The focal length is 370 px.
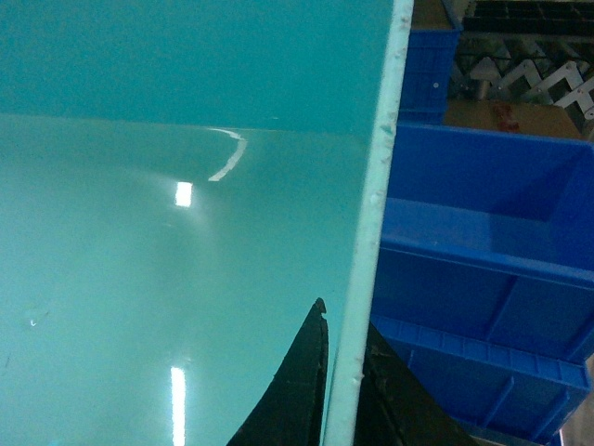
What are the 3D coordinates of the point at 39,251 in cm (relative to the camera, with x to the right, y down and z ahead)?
(-13.0, 1.0, 18.4)

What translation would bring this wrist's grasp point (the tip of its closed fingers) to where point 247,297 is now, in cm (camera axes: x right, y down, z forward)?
(-3.3, 0.6, 6.1)

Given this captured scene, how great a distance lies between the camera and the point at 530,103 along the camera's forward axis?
116.4 cm

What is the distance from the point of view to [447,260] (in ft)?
1.356

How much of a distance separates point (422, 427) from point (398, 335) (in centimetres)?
46.9

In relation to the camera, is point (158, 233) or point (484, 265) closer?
point (158, 233)

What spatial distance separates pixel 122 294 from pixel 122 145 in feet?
0.254

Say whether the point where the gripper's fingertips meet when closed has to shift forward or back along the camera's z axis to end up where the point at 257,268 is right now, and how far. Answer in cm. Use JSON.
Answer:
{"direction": "forward", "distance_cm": 6.3}

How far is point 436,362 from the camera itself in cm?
50.1

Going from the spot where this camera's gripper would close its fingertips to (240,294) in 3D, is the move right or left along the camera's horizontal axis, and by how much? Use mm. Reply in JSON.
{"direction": "left", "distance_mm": 36}

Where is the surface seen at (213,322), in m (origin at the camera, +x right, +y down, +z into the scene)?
(-0.039, 0.040, 0.162)

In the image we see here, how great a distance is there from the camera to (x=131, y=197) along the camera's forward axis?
0.185 m

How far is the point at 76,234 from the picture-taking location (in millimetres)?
184

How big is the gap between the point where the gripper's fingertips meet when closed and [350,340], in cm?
2.9

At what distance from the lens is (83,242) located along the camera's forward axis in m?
0.183

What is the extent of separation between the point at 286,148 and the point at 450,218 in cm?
64.2

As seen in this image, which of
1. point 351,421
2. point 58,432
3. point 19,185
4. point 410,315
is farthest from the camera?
point 410,315

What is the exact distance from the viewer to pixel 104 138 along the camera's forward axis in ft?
0.643

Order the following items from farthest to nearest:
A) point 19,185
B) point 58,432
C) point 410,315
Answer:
point 410,315, point 19,185, point 58,432

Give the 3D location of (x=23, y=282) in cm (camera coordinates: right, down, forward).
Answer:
(-13.5, 2.6, 18.0)

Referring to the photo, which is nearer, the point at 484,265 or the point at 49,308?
the point at 49,308

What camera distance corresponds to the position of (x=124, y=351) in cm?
16.5

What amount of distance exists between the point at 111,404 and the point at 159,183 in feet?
0.335

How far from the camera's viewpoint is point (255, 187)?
0.174m

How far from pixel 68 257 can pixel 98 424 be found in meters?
0.078

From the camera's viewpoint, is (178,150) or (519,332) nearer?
(178,150)

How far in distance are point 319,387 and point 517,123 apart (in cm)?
121.1
